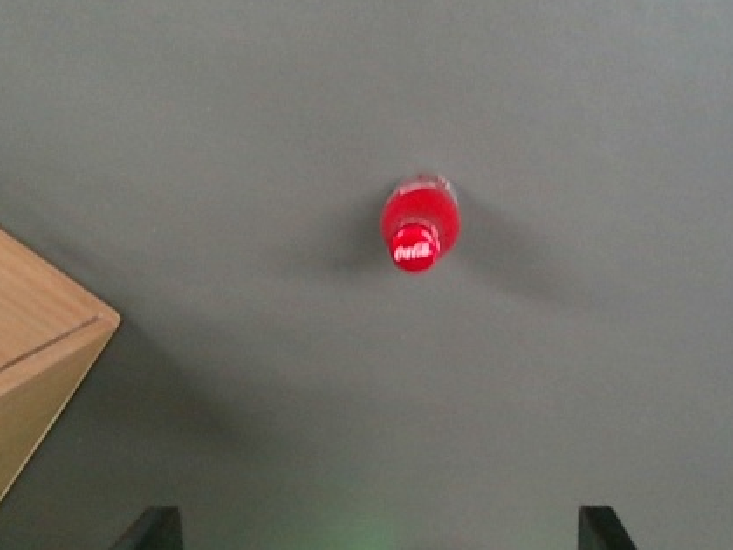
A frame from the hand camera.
I'd like the distance from the camera to the spot at (185, 161).
Answer: About 562 millimetres.
Distance of the spot at (583, 138) from the lens?
Answer: About 524 millimetres.
From this vantage point, how far off is the spot at (676, 318)?
Answer: About 550 millimetres.
